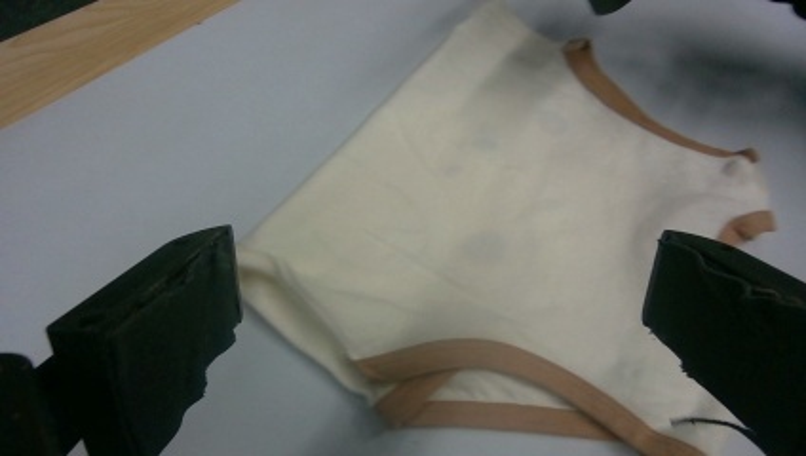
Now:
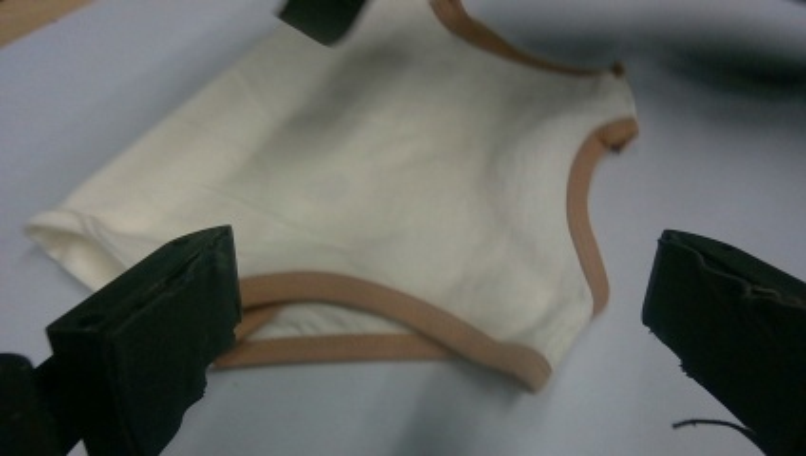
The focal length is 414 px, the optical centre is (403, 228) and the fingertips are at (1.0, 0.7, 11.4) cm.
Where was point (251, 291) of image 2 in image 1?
[429, 355]
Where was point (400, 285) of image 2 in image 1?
[562, 362]
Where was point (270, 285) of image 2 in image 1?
[447, 350]
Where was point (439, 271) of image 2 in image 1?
[597, 352]
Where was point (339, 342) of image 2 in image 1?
[506, 411]
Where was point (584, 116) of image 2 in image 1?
[720, 202]
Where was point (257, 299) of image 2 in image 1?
[435, 362]
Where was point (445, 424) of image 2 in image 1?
out of view
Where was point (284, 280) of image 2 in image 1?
[459, 346]
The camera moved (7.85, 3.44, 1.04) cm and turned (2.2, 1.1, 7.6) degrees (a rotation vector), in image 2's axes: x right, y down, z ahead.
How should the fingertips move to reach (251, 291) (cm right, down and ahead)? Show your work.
In image 1: (429, 355)
Lens distortion: small
With the camera's turn undone = (429, 355) rotated by (-2.2, -1.1, -7.6) degrees = (439, 368)
Shift in x = 439 − 251 = 188 px
Pixels from centre = 439 − 403 = 36 px
Depth = (focal length × move right − pixels from centre × move ahead) / shift = (414 × 7.85 − 36 × 1.04) / 188 = (3249.9 − 37.44) / 188 = 3212.46 / 188 = 17.1 cm
Right of the camera = (x − centre x) × depth / focal length = (251 − 403) × 17.1 / 414 = -6.3 cm
Down from the camera = (y − centre y) × depth / focal length = (291 − 228) × 17.1 / 414 = 2.6 cm
Offset = (right, down, depth) − fingertips = (-6.3, 2.6, 17.1) − (1.0, 0.7, 11.4) = (-7.3, 1.9, 5.7) cm
Would closing now pinch that exact spot? no
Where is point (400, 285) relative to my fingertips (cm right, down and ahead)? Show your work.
In image 1: (562, 362)
Lens distortion: small
With the camera's turn undone = (562, 362) rotated by (-2.2, -1.1, -7.6) degrees = (572, 357)
Shift in x = 572 − 400 = 172 px
Pixels from centre = 572 − 403 = 169 px
Depth = (focal length × move right − pixels from centre × move ahead) / shift = (414 × 7.85 − 169 × 1.04) / 172 = (3249.9 − 175.76) / 172 = 3074.14 / 172 = 17.9 cm
Right of the camera = (x − centre x) × depth / focal length = (400 − 403) × 17.9 / 414 = -0.1 cm
Down from the camera = (y − centre y) × depth / focal length = (285 − 228) × 17.9 / 414 = 2.5 cm
Offset = (right, down, depth) − fingertips = (-0.1, 2.5, 17.9) − (1.0, 0.7, 11.4) = (-1.1, 1.8, 6.5) cm
Would closing now pinch that exact spot? no
